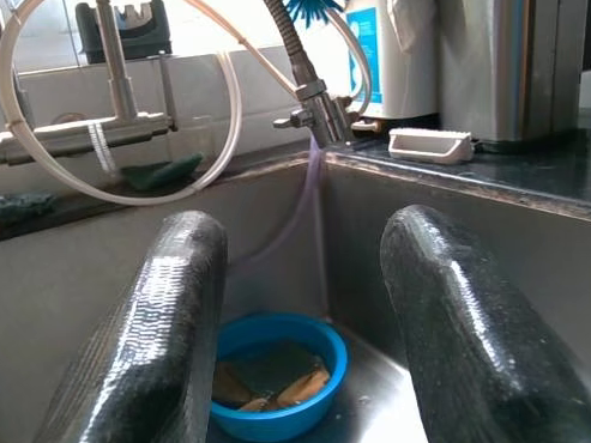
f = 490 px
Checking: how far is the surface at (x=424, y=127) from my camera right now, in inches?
The depth of the surface at (x=424, y=127) is 21.3 in.

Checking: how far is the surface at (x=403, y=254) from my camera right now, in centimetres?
The surface at (x=403, y=254) has a depth from the camera of 9.2 cm.

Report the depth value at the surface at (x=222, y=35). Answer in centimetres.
The surface at (x=222, y=35) has a depth from the camera of 52.1 cm.

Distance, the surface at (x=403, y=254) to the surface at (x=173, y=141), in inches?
The segment joining the surface at (x=403, y=254) and the surface at (x=173, y=141) has a length of 17.3 in.

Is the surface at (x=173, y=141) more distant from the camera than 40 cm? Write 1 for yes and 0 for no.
1

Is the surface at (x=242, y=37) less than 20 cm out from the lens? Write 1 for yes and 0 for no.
0

